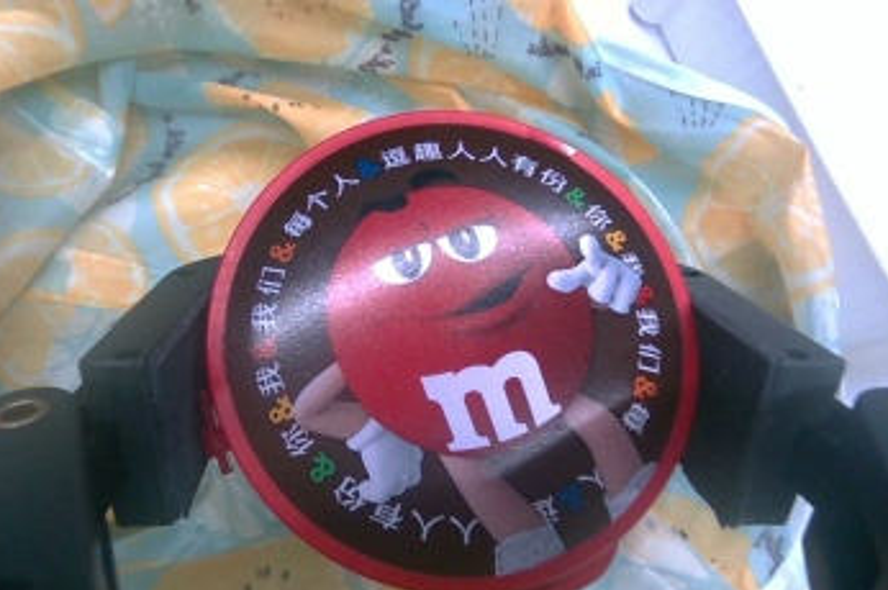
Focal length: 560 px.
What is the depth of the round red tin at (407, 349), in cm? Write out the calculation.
Actual span ≈ 7.0 cm
Endpoints: (211, 335), (695, 370)
Span in pixels = √((695 - 211)² + (370 - 335)²) = 485 px
Depth = focal length · actual span / span in pixels = 560 · 7.0 / 485 = 8.1 cm
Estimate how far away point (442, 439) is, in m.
0.07
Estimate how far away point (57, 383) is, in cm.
12.9
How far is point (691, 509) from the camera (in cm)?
11.7
